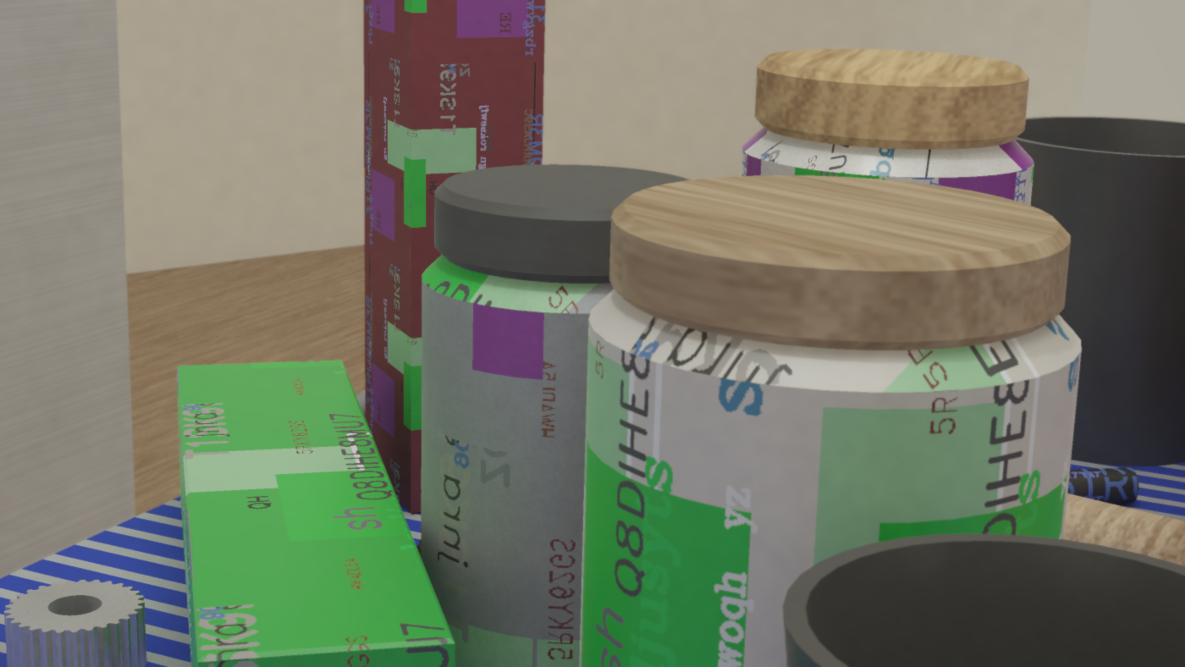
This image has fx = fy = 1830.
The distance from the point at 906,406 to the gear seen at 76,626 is 20.5 centimetres.
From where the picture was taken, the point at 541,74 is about 49.6 centimetres away.
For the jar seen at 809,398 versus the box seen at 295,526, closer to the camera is the jar.
